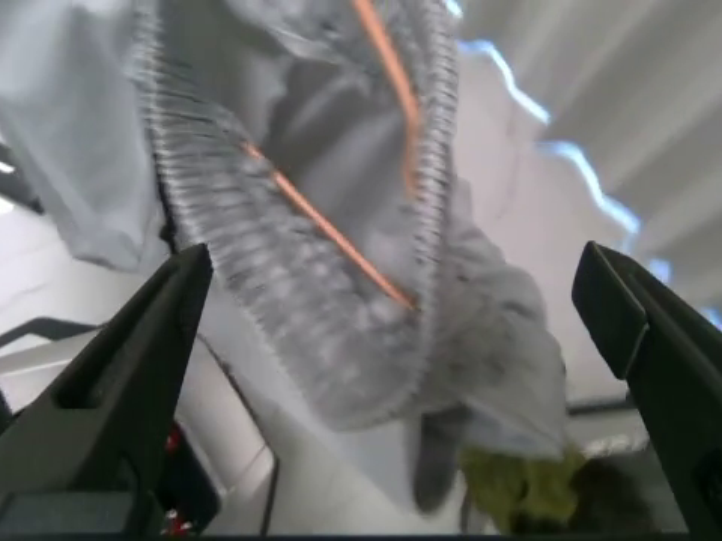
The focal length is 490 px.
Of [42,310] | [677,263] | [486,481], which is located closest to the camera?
[486,481]

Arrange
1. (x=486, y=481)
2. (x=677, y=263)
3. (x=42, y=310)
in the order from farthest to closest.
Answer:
(x=677, y=263) > (x=42, y=310) > (x=486, y=481)

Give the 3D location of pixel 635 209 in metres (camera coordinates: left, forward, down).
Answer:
(-0.730, 1.291, -0.163)

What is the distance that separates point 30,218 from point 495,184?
1.11m

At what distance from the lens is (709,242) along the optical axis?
112.0 cm

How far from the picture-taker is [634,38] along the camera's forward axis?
41.48 inches

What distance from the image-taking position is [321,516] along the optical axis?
0.96 metres

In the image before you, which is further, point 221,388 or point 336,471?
point 336,471

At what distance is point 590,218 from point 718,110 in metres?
0.40

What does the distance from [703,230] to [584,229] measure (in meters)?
0.27

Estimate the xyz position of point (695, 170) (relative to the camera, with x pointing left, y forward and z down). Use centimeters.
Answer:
(-75.2, 108.6, -22.5)

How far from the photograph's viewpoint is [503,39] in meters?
1.39

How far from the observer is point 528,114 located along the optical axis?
4.617 feet

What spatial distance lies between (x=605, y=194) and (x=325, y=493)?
1.06 meters

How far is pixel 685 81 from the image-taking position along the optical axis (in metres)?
1.01

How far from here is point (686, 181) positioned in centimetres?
112.0

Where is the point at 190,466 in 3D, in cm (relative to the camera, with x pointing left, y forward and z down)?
(25.5, 72.2, 29.3)

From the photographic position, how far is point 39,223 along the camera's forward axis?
3.418 ft

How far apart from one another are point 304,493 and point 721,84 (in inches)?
45.83

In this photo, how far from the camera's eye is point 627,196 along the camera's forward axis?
50.55 inches

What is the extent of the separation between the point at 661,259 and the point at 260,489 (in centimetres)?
112.6

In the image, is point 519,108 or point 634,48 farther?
point 519,108
